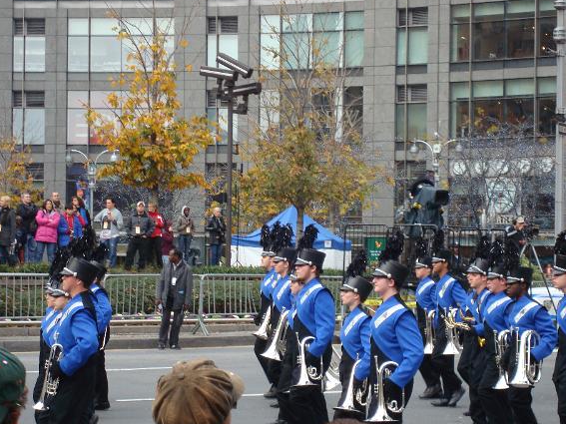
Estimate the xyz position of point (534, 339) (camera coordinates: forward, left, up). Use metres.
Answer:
(11.32, -2.36, -1.20)

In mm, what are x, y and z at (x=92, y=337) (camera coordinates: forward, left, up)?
(9268, 1461, -964)

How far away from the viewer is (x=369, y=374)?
930cm

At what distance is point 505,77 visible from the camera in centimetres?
5214

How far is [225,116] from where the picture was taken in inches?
2111

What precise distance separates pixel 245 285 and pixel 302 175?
30.1 feet

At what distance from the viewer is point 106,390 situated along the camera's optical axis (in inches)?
554

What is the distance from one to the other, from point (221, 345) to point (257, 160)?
17.7 metres

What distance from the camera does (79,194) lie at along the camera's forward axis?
26390 mm

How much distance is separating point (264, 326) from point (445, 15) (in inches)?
1581

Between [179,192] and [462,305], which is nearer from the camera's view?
[462,305]

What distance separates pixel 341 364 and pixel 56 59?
46778mm

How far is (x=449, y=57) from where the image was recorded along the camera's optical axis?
52.7m

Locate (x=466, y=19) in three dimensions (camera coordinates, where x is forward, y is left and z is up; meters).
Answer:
(52.58, -8.02, 8.41)

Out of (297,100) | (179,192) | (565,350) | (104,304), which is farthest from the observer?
(179,192)

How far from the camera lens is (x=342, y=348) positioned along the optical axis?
10.6 meters

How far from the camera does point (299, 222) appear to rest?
104 feet

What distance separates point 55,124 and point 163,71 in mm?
27528

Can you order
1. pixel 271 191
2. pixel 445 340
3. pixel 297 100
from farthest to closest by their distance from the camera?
1. pixel 297 100
2. pixel 271 191
3. pixel 445 340

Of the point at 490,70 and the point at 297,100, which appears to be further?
the point at 490,70

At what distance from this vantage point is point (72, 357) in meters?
9.06

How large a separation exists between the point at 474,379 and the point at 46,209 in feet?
48.2

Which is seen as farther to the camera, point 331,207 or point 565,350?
point 331,207
